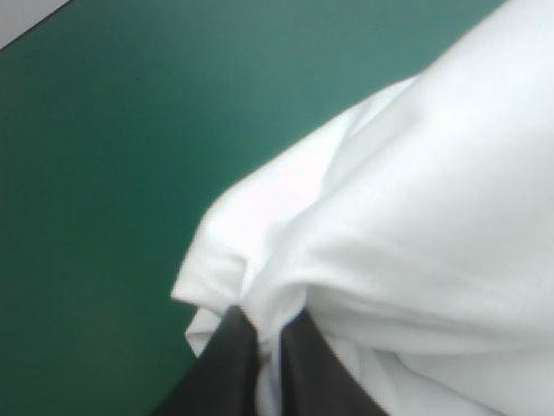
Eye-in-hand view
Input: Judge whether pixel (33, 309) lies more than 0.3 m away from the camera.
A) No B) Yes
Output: A
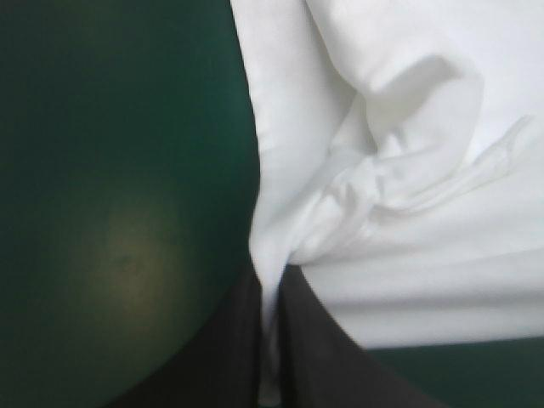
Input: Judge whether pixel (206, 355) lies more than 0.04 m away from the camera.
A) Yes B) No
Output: A
